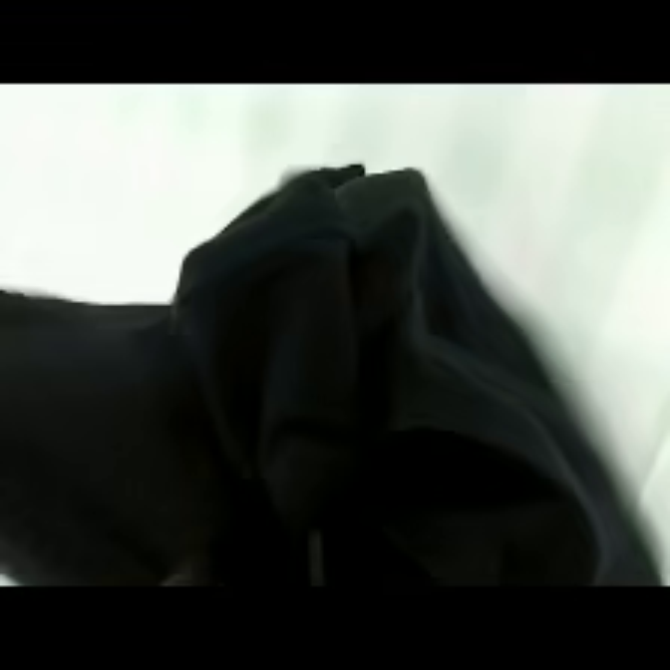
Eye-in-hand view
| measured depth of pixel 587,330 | 372 millimeters. |
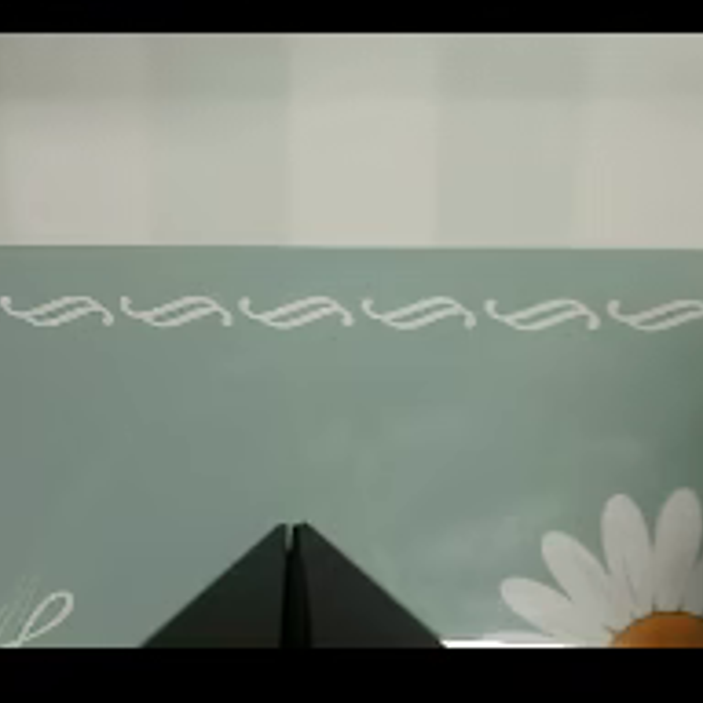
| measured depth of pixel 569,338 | 260 millimeters. |
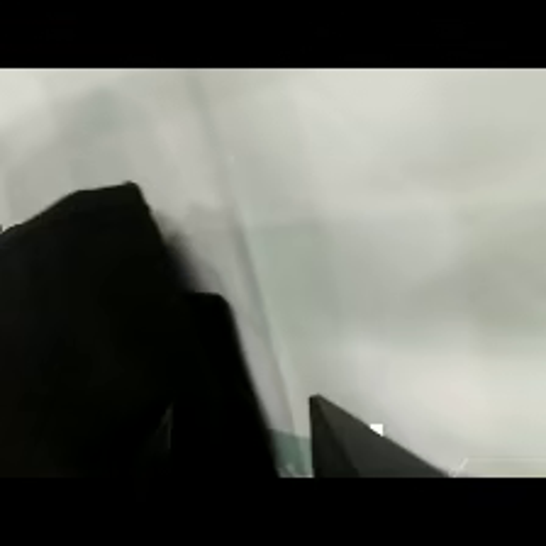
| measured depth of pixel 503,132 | 134 millimeters. |
